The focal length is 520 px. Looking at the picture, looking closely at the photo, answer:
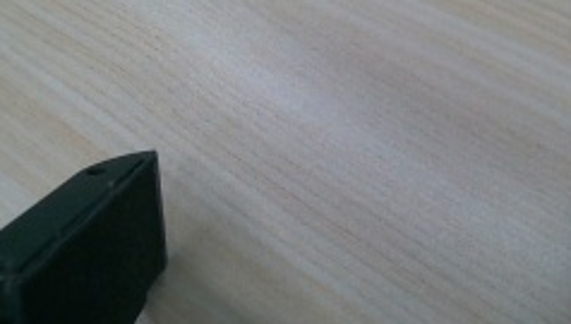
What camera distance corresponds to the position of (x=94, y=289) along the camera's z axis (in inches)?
2.58

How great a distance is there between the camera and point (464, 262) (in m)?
0.096

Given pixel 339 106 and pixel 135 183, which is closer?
pixel 135 183

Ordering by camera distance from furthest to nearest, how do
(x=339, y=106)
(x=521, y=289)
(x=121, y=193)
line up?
(x=339, y=106) > (x=521, y=289) > (x=121, y=193)

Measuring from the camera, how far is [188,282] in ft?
0.334

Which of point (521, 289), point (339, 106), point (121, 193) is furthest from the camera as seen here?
point (339, 106)

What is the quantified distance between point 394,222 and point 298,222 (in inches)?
0.74

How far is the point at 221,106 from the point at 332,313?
50 mm

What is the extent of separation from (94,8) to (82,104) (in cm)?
2.8

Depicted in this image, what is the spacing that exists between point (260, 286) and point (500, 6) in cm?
8.6

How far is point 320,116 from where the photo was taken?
0.113 m

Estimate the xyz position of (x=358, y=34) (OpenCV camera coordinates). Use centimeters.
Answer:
(1.7, -3.0, 12.1)

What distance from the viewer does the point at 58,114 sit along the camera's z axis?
121 millimetres

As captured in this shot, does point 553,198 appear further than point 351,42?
No

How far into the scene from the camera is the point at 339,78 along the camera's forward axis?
11.6cm

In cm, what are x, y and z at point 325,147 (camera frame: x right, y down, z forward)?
(0.9, -0.3, 11.0)

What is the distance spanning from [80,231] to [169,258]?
1.76 inches

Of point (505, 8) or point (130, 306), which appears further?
point (505, 8)

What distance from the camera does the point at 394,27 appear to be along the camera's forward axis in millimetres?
120

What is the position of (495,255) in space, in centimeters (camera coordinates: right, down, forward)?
(4.0, 1.8, 9.6)

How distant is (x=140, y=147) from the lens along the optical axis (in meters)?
0.115

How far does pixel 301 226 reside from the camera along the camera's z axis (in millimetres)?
103
